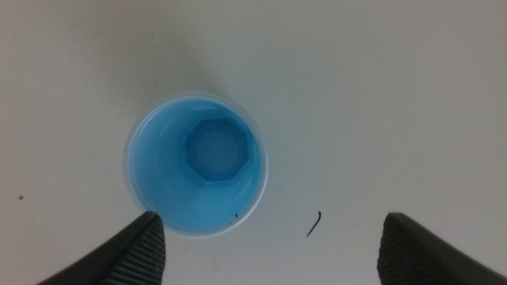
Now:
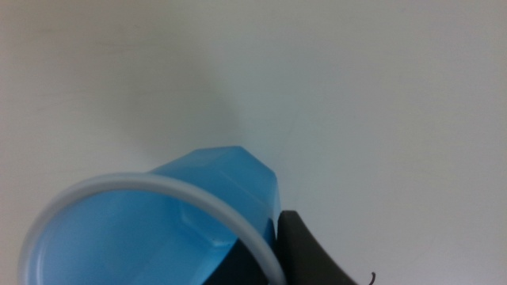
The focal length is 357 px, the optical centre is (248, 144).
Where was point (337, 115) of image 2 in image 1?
[291, 99]
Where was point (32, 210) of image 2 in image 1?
[70, 163]
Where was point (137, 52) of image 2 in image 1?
[157, 52]
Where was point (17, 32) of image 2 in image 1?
[73, 36]
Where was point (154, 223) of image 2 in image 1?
[165, 161]
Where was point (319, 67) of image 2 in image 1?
[279, 66]
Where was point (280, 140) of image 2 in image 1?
[252, 115]
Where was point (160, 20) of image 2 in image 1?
[174, 32]
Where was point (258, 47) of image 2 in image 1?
[239, 51]
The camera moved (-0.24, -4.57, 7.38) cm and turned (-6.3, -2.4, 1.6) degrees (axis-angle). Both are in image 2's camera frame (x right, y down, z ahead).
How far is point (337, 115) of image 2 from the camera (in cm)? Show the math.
Same point in image 1: (291, 99)
Lens distortion: small
With the camera's turn undone = (291, 99) rotated by (6.3, 2.4, -1.6) degrees = (305, 57)
Parallax in y = 57 − 115 = -58 px
Pixels from centre = 57 − 144 = -87 px
Depth = (focal length × move down − pixels from centre × move ahead) / parallax = (357 × (-4.57) − (-87) × 7.38) / (-58) = (-1631.49 − (-642.06)) / (-58) = -989.43 / (-58) = 17.1 cm
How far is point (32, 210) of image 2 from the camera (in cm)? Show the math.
Same point in image 1: (70, 163)
Lens distortion: small
With the camera's turn undone = (70, 163) rotated by (6.3, 2.4, -1.6) degrees = (88, 128)
Parallax in y = 128 − 210 = -82 px
Pixels from centre = 128 − 144 = -16 px
Depth = (focal length × move down − pixels from centre × move ahead) / parallax = (357 × (-4.57) − (-16) × 7.38) / (-82) = (-1631.49 − (-118.08)) / (-82) = -1513.41 / (-82) = 18.5 cm
